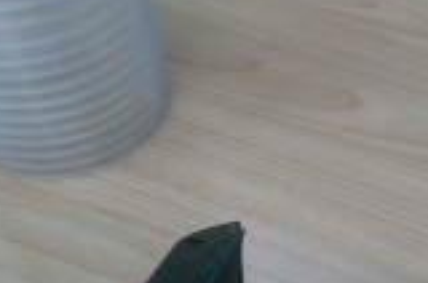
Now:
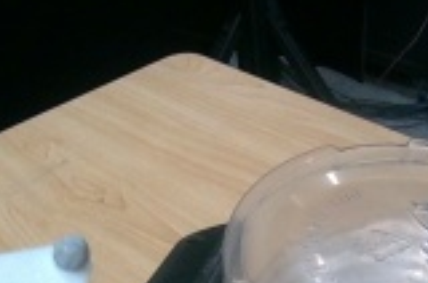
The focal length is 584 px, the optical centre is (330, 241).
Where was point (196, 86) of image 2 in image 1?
out of view
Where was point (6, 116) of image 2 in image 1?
out of view
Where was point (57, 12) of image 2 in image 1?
out of view
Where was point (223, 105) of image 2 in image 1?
out of view
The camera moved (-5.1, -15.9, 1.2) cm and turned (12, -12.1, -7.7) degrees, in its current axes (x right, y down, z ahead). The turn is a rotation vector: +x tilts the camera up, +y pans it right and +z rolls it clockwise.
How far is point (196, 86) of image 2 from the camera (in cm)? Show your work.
Match in image 1: out of view, so can't triangulate
Depth by eye ≈ 53.2 cm
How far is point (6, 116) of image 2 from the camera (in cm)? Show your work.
Match in image 1: out of view, so can't triangulate
Depth by eye ≈ 117.6 cm
